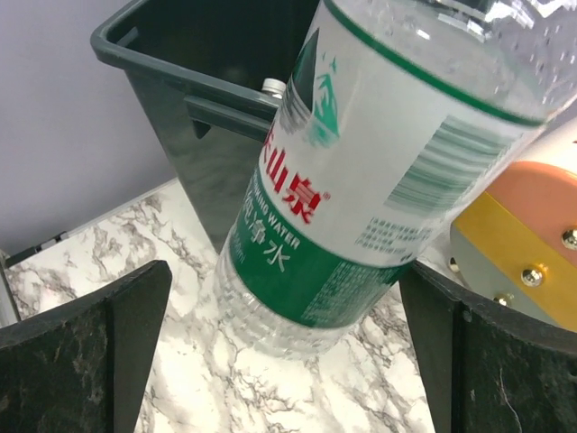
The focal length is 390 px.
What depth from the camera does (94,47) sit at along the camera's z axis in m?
0.29

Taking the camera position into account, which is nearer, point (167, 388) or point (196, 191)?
point (196, 191)

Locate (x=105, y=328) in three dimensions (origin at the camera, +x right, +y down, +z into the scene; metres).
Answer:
(-0.047, 0.029, 0.101)

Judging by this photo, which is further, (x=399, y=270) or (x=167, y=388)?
(x=167, y=388)

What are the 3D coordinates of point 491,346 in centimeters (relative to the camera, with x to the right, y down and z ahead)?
(4.2, 2.7, 7.9)

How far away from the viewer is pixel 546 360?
61 millimetres

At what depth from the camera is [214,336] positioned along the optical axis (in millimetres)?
510

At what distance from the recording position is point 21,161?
0.53 m

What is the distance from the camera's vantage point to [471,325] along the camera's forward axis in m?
0.09

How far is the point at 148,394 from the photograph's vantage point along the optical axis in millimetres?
471

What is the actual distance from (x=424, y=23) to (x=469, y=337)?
0.07 meters

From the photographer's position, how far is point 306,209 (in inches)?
4.06

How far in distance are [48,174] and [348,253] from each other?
0.59 m

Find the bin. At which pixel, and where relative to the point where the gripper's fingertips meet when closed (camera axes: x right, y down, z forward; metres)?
(187, 90), offset (-0.069, -0.108, 0.128)

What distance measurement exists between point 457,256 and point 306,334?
1.418 feet

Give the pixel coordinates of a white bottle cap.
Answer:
(274, 87)

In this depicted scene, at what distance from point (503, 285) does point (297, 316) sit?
0.42m

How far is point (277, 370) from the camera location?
1.591ft

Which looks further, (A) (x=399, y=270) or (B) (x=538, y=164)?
(B) (x=538, y=164)
